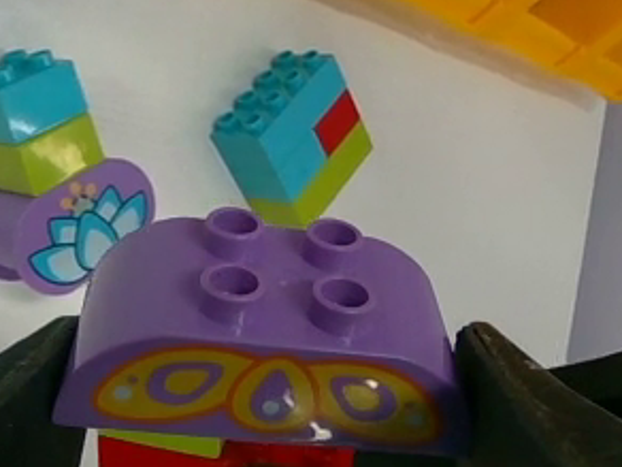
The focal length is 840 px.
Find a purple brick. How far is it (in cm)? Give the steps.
Location: (228, 327)
Edge pixels: (83, 311), (448, 342)
Apparent size = sqrt((448 - 83)^2 + (342 - 311)^2) = 366 px
Real size ≈ 5.4 cm
Depth = focal length * real size / apparent size = 840 * 5.4 / 366 = 12.4 cm
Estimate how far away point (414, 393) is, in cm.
11.5
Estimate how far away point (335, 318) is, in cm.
11.4
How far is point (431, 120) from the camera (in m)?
0.518
